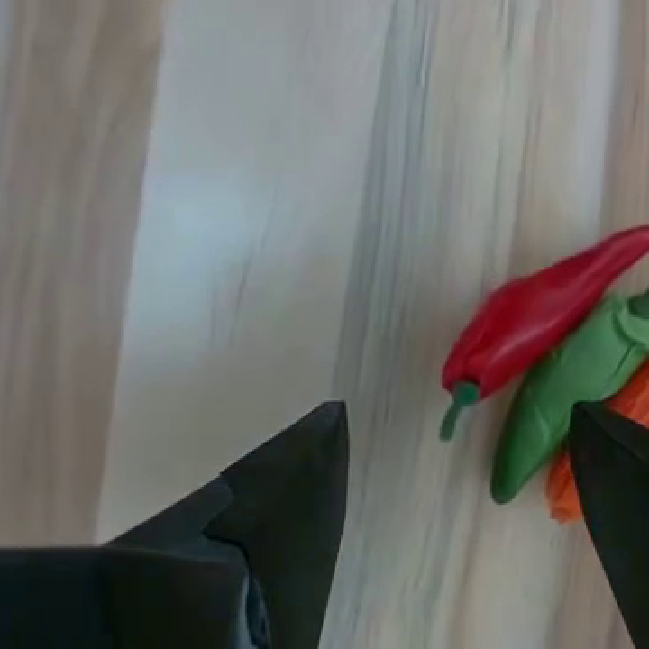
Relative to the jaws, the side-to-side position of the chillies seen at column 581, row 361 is 2.7 centimeters to the right.
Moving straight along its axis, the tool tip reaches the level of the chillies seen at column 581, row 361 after 1.7 centimeters.
